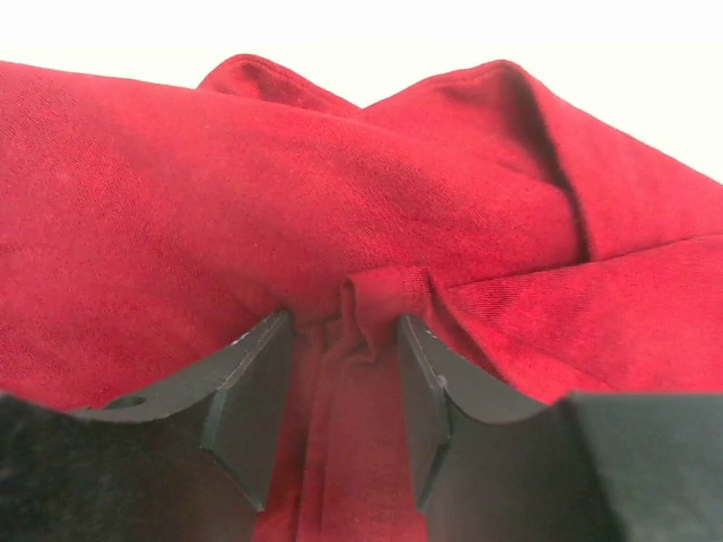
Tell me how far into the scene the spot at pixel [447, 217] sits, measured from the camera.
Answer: 0.138 m.
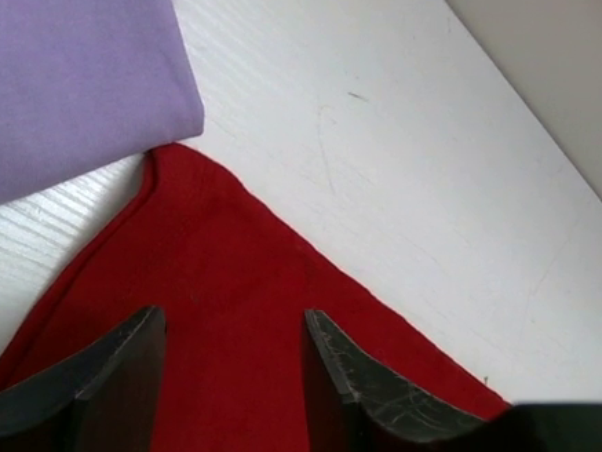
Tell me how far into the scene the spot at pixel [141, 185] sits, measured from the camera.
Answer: 0.176 m.
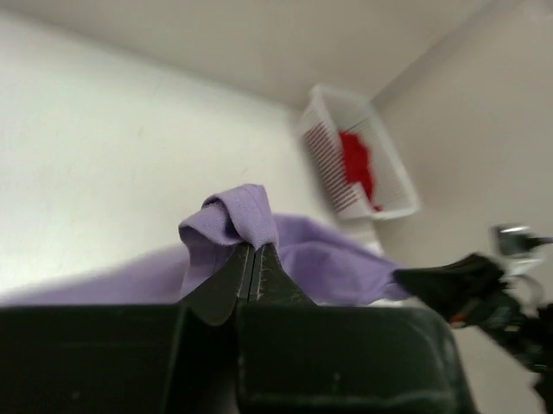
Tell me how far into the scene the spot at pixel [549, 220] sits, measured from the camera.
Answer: 0.661 m.
